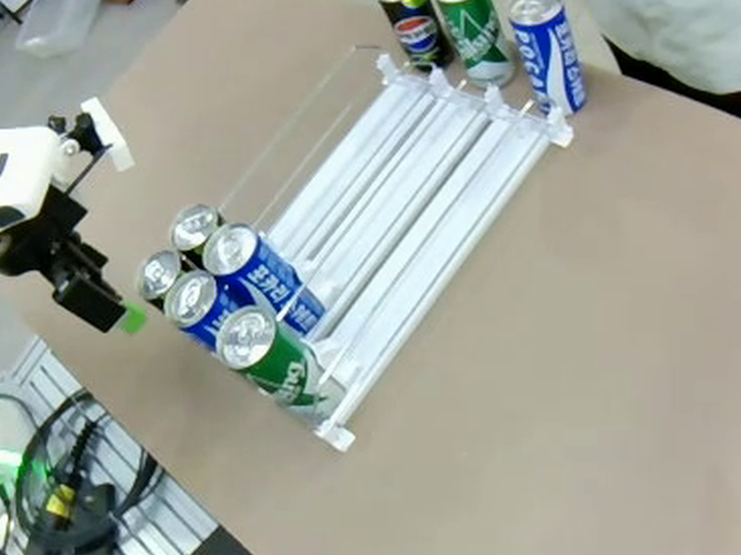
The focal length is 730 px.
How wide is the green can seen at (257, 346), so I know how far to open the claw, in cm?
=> 5.1
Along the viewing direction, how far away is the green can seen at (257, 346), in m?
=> 0.546
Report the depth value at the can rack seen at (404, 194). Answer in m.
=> 0.719
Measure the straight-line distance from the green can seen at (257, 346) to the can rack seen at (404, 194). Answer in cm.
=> 26.4
